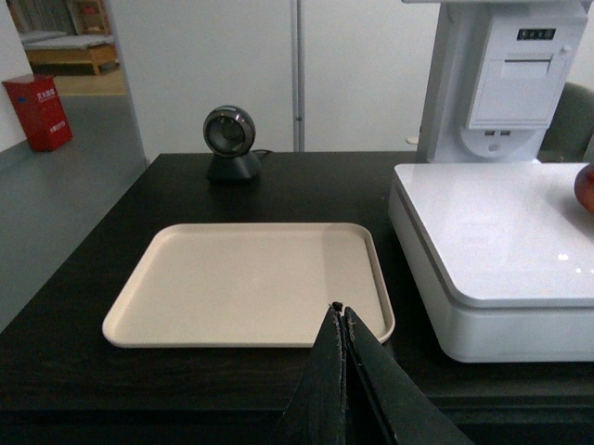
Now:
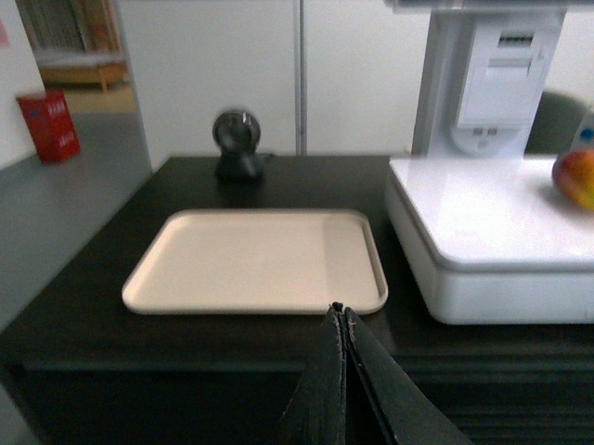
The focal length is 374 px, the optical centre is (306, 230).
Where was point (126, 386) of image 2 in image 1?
[108, 430]
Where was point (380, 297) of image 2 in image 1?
[387, 327]
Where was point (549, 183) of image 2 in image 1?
[570, 193]
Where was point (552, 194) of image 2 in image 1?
[574, 207]
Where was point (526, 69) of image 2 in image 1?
[546, 64]
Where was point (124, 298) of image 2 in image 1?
[105, 329]
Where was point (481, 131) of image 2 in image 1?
[493, 132]
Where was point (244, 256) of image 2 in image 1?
[238, 275]
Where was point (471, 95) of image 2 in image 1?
[485, 94]
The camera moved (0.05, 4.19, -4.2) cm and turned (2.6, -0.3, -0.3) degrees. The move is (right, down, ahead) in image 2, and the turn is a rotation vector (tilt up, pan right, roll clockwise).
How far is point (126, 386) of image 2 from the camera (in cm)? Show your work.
In image 1: (108, 430)
Lens distortion: small
With the camera's turn undone = (108, 430) rotated by (-2.6, 0.3, 0.3) degrees = (104, 451)
Shift in y = 451 − 386 = 65 px
Pixels from centre = 451 − 230 = 221 px
Depth = (focal length × move down − pixels from centre × move ahead) / shift = (374 × 4.19 − 221 × (-4.2)) / 65 = (1567.06 − (-928.2)) / 65 = 2495.26 / 65 = 38.4 cm
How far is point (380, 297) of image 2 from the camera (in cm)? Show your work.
In image 1: (387, 327)
Lens distortion: small
With the camera's turn undone = (387, 327) rotated by (-2.6, 0.3, 0.3) degrees = (390, 346)
Shift in y = 346 − 297 = 49 px
Pixels from centre = 346 − 230 = 116 px
Depth = (focal length × move down − pixels from centre × move ahead) / shift = (374 × 4.19 − 116 × (-4.2)) / 49 = (1567.06 − (-487.2)) / 49 = 2054.26 / 49 = 41.9 cm
